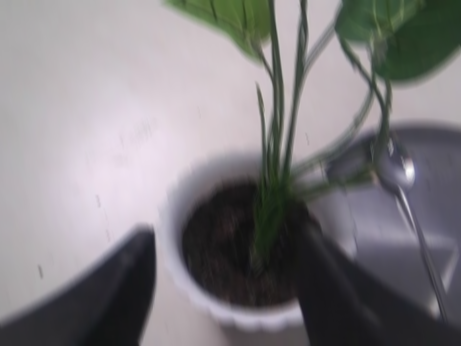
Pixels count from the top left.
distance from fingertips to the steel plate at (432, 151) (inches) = 12.5
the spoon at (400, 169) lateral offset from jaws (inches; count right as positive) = 6.6
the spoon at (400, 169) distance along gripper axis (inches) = 8.6
